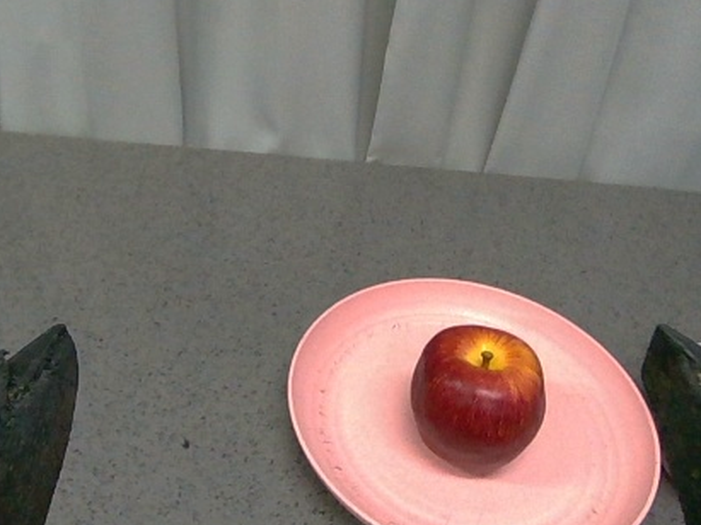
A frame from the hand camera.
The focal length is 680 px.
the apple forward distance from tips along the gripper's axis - 20.2 cm
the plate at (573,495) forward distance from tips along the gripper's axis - 18.7 cm
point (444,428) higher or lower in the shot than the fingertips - lower
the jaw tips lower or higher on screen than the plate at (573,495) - higher
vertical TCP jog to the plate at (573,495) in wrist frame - 27.2 cm down
